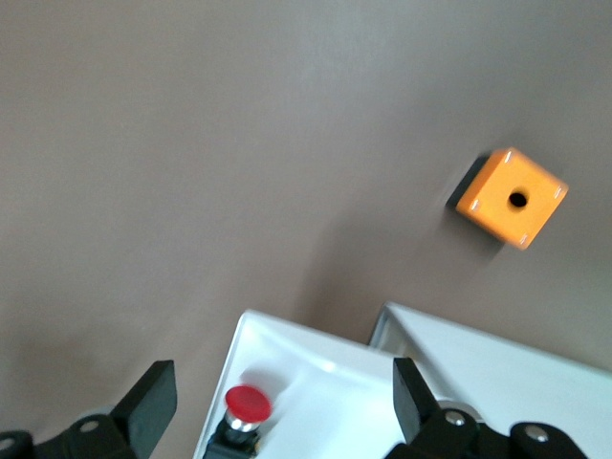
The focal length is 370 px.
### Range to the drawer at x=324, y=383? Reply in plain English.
Its depth is about 12 in.

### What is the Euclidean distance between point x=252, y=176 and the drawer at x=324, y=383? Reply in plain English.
Roughly 10 in in a straight line.

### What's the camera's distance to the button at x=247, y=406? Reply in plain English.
11 in.

